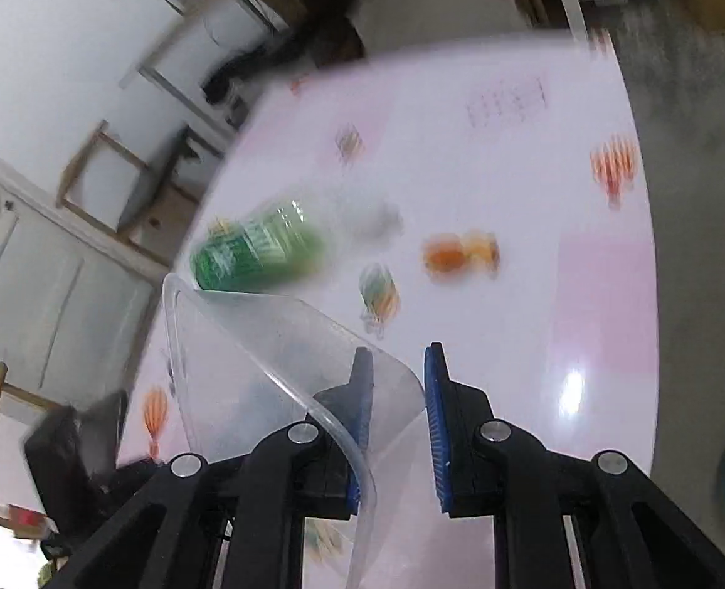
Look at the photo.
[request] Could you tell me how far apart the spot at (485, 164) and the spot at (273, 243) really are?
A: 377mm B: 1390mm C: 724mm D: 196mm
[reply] D
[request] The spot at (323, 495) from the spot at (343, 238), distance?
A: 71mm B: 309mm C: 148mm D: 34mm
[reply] B
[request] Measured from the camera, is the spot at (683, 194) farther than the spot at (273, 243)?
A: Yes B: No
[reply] A
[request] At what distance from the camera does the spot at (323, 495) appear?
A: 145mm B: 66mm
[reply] B
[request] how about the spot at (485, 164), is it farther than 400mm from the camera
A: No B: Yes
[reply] A
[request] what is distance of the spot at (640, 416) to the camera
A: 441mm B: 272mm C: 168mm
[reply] C
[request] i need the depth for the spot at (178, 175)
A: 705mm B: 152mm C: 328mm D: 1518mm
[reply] D
